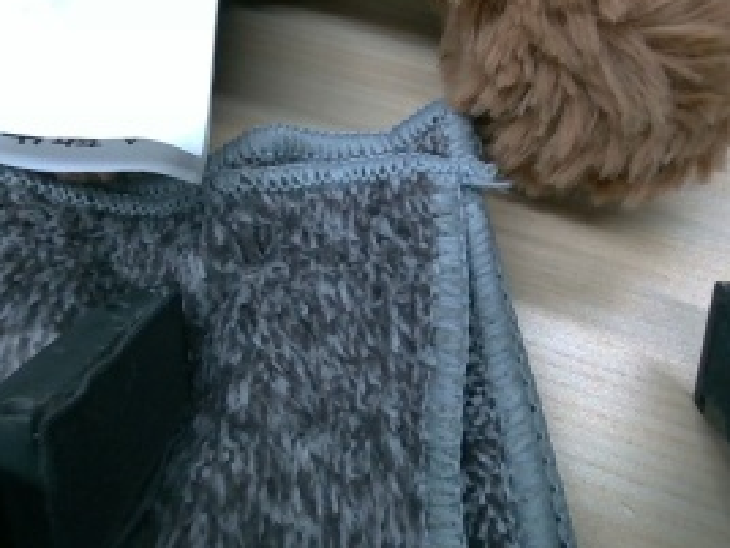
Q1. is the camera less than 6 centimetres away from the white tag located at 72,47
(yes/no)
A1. no

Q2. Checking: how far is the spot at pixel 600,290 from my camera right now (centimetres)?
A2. about 10.9 centimetres

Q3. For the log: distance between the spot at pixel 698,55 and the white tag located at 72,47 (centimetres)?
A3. about 9.1 centimetres

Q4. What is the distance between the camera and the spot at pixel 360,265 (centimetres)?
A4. about 9.5 centimetres

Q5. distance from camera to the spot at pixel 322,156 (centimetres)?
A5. about 10.6 centimetres

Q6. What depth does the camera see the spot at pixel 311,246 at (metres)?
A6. about 0.098 metres

